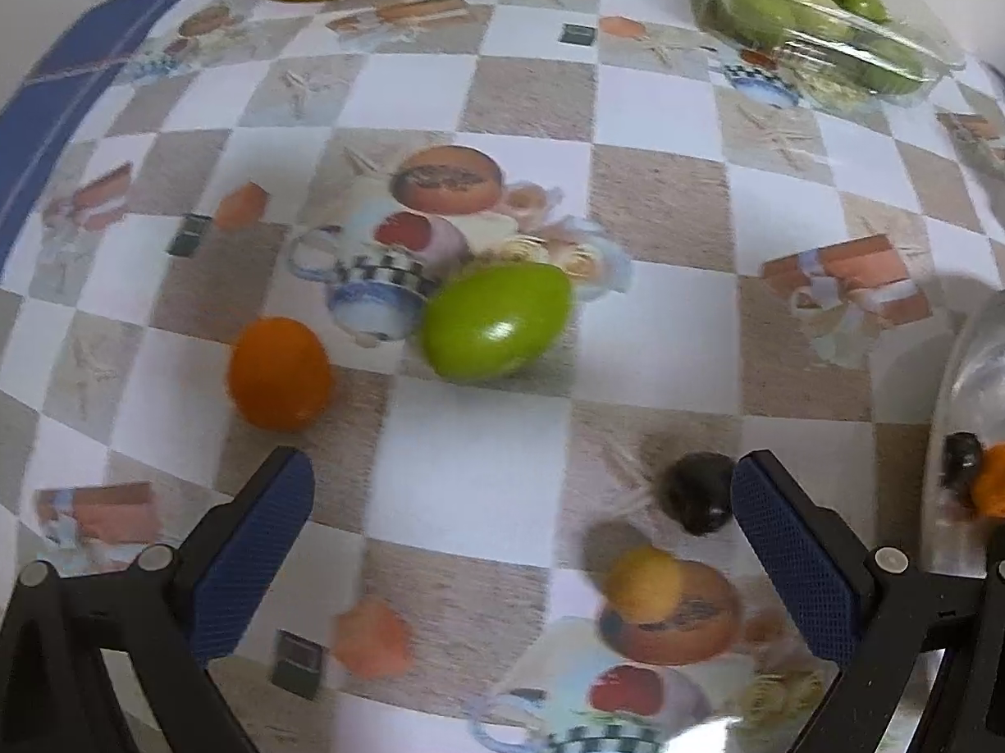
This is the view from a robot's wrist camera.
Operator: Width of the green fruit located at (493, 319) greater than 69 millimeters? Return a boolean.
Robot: False
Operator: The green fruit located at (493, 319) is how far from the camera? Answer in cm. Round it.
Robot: Roughly 16 centimeters from the viewpoint.
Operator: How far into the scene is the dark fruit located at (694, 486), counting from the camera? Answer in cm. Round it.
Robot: About 14 centimeters.
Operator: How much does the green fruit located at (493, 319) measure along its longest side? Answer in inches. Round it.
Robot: About 2 inches, I think.
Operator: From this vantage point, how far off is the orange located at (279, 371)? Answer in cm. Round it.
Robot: Maybe 15 centimeters.
